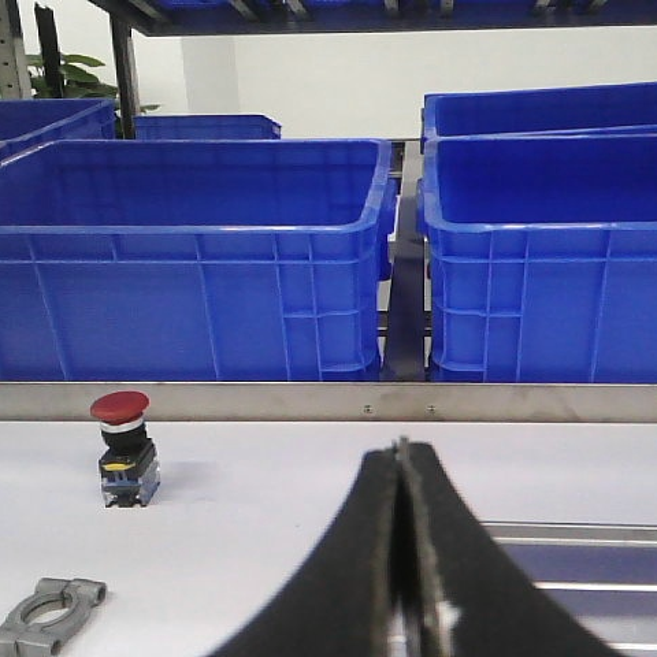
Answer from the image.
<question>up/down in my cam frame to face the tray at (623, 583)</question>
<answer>down</answer>
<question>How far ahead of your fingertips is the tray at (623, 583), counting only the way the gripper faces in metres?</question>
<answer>0.217</answer>
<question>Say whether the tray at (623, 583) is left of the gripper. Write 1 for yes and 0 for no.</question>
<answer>0</answer>
